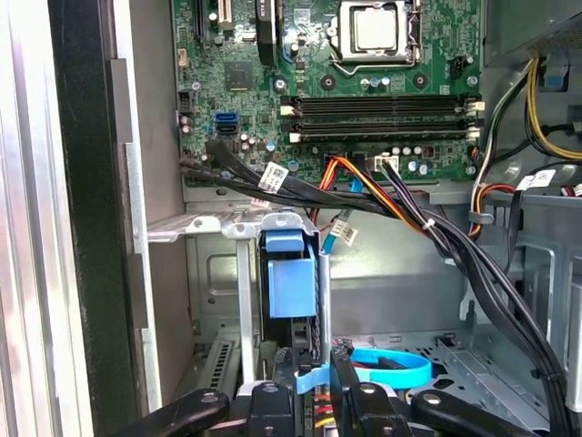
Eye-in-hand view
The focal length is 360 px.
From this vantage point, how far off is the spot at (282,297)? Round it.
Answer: approximately 0.16 m
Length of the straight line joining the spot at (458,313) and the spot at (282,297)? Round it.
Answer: approximately 0.24 m
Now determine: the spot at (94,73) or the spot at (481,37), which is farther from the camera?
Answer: the spot at (481,37)
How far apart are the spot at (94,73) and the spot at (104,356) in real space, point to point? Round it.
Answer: approximately 0.11 m
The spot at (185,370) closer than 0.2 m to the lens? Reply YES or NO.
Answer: NO
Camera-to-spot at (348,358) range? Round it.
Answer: approximately 0.14 m
